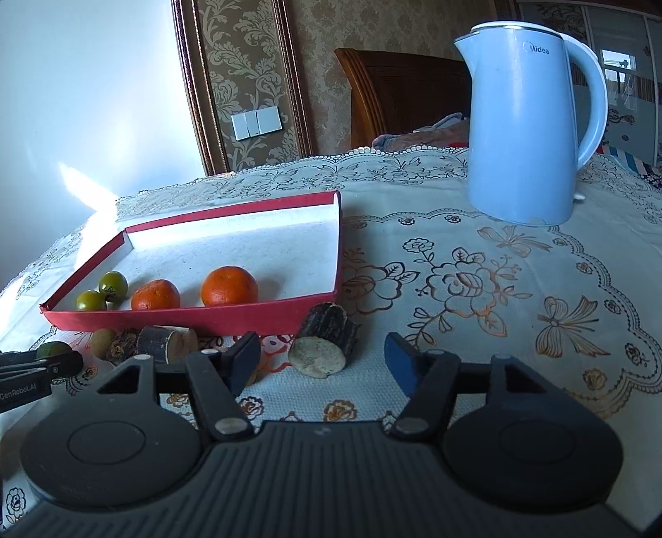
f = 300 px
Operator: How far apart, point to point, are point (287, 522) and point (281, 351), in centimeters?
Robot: Somewhere around 16.7 cm.
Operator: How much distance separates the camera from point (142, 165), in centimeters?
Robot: Roughly 83.7 cm from the viewpoint.
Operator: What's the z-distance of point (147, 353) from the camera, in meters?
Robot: About 0.175 m from the camera.
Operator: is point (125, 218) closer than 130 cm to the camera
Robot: yes
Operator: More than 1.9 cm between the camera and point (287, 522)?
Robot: yes
